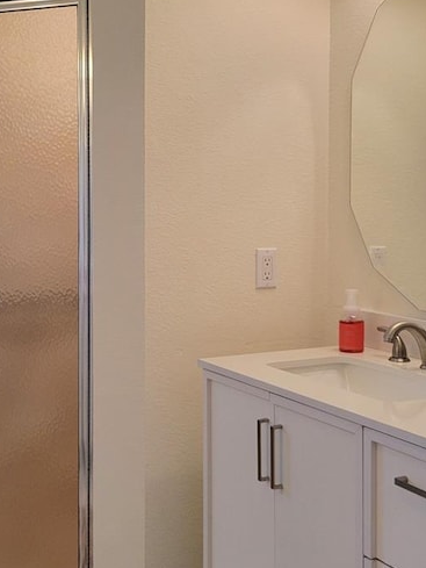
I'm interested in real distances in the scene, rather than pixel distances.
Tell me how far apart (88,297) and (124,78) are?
64cm

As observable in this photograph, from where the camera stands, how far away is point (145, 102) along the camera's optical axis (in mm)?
2043

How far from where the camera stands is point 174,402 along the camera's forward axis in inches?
85.6

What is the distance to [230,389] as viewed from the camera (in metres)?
1.92

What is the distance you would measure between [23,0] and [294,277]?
117cm

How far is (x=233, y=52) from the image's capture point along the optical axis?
2168 millimetres

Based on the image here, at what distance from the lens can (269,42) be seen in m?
2.23

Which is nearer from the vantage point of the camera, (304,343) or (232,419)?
(232,419)

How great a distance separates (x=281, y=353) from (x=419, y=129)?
0.69 meters

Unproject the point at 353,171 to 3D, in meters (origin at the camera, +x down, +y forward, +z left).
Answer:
(-0.33, 2.26, -0.41)

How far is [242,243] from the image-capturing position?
2.24 meters

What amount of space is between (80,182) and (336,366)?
90 centimetres

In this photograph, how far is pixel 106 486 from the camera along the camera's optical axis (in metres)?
2.19

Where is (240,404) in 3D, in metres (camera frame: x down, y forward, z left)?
(0.29, 1.88, -0.07)

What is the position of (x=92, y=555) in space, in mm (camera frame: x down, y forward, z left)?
(788, 2292, 353)

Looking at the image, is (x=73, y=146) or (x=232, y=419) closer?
(x=232, y=419)

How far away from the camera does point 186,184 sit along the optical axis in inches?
83.7

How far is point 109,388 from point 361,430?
88cm

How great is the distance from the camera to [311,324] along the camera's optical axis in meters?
2.40

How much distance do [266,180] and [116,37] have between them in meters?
0.59

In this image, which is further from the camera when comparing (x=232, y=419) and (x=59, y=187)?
(x=59, y=187)
